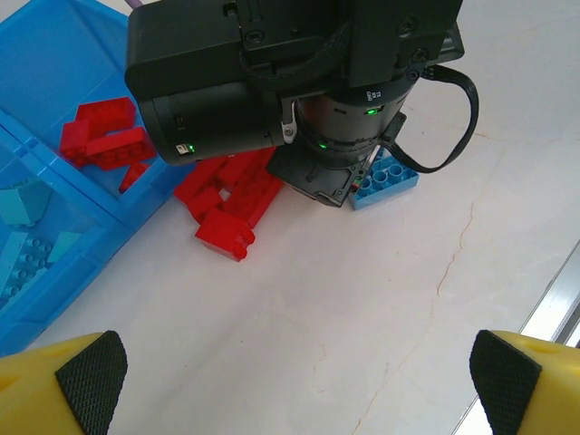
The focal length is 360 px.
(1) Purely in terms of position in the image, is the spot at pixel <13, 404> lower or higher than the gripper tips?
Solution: lower
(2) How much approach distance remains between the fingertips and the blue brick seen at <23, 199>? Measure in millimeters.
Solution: 267 mm
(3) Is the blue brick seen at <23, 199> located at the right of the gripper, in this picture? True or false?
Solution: false
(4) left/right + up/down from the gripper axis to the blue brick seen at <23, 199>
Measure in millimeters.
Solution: 282 mm to the left / 71 mm down
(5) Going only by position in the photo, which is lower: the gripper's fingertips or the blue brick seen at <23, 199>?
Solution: the gripper's fingertips
